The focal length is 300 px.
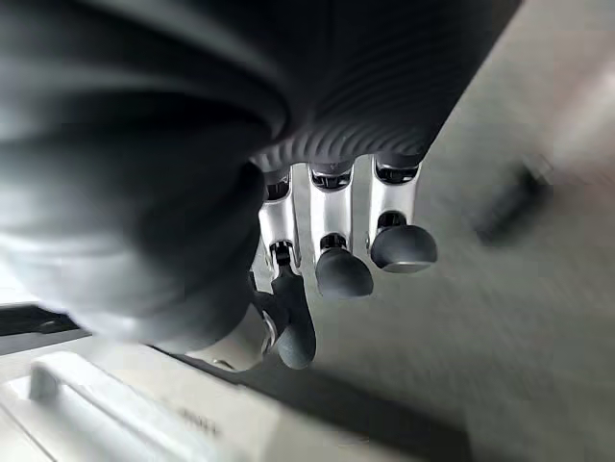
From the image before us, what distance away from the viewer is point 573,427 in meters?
0.500

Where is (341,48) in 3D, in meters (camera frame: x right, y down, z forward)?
(0.010, -0.039, 0.060)

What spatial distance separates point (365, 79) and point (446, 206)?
1.889ft

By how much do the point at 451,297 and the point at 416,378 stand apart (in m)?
0.183

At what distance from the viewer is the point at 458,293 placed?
570mm

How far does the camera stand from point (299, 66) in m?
0.059

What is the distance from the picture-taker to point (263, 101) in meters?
0.061

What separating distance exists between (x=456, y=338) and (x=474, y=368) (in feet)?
0.196

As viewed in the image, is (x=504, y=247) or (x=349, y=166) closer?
(x=349, y=166)

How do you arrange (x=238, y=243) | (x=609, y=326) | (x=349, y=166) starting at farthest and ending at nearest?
1. (x=609, y=326)
2. (x=349, y=166)
3. (x=238, y=243)

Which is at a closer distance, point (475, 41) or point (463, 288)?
point (475, 41)

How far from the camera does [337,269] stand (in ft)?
0.448

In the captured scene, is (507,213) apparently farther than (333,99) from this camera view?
Yes

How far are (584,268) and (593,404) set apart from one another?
22.5cm

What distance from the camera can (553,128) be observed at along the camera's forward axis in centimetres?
49.5

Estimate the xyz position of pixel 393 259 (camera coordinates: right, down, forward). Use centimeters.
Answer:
(4.3, 0.6, 13.0)

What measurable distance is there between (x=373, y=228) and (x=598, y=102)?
58.8cm

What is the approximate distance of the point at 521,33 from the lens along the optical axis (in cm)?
51.1

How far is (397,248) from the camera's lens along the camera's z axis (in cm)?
12.9

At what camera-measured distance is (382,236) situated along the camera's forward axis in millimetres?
134

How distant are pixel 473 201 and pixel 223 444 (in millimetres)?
593

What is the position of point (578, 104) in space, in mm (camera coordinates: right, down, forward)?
(457, -225, 478)

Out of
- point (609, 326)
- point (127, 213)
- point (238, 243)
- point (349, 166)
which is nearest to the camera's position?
point (127, 213)
